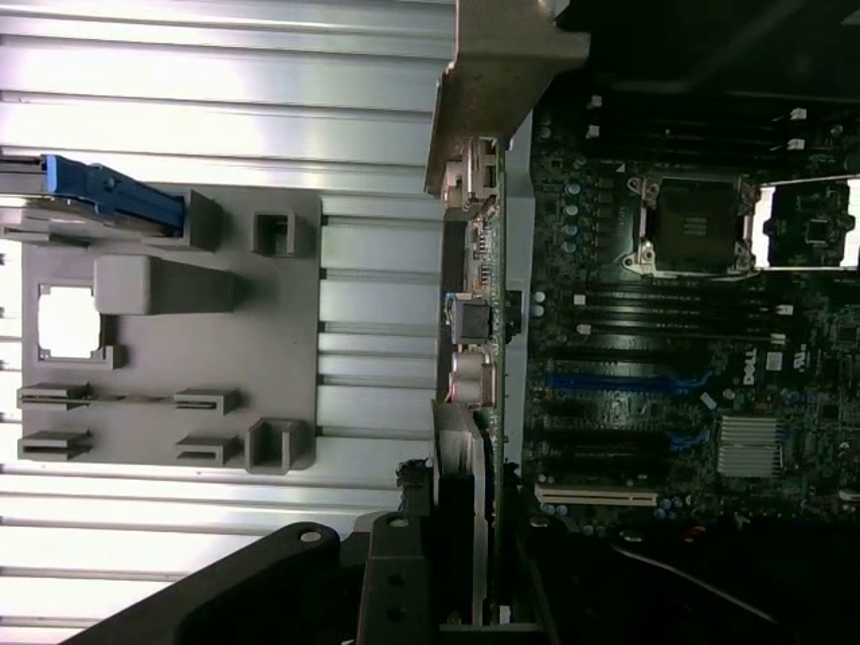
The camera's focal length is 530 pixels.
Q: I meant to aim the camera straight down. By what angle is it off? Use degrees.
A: 2
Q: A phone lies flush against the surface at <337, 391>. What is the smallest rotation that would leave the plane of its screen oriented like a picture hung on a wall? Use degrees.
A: 90
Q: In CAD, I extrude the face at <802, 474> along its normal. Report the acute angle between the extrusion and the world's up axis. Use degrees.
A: 2
